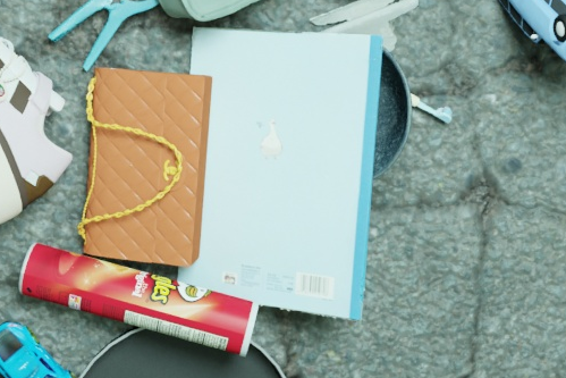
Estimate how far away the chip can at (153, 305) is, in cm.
95.3
